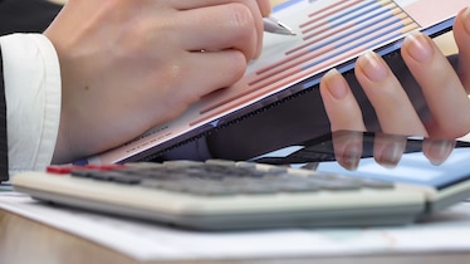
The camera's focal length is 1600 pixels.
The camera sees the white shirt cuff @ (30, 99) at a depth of 73.0 cm.
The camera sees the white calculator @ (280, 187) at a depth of 54.4 cm.
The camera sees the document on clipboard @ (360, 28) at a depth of 74.1 cm.
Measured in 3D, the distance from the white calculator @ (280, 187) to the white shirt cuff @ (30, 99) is 21.5 cm.
